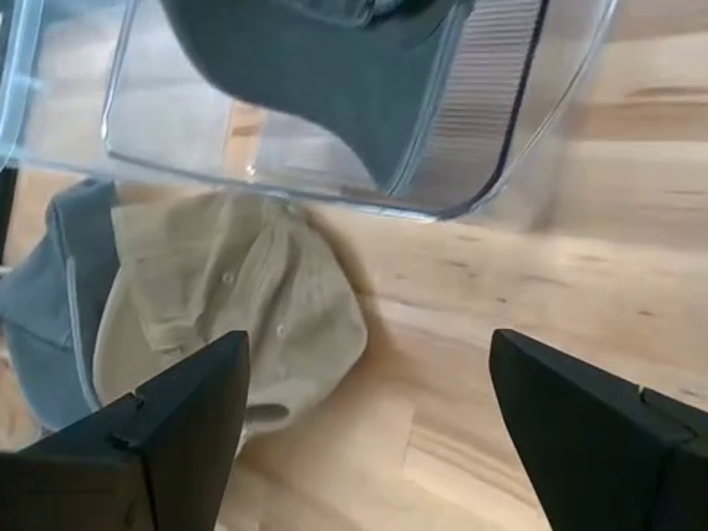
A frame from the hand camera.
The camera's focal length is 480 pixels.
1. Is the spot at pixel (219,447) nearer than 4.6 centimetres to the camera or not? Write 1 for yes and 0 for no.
0
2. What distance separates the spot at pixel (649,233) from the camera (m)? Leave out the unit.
0.200
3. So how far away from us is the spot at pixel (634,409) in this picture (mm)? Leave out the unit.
69
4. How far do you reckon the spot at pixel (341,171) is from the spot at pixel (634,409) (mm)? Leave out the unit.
241
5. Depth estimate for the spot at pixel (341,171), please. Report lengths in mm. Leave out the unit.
292
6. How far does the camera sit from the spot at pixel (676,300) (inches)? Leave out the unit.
7.6
